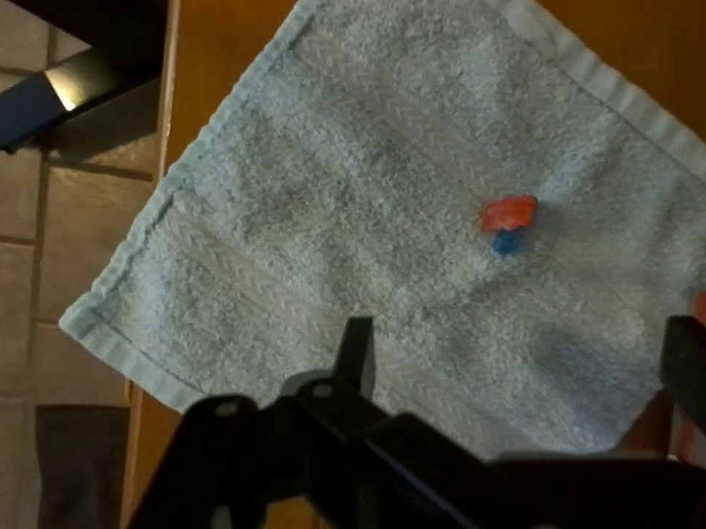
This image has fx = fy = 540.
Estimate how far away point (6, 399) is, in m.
1.10
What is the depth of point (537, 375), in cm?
25.1
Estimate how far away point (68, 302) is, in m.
1.09
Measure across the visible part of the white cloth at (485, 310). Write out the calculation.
True span ≈ 23.6 cm
Opposite edges: (220, 105), (632, 423)
Apparent span = √((632 − 220)² + (423 − 105)²) = 520 px
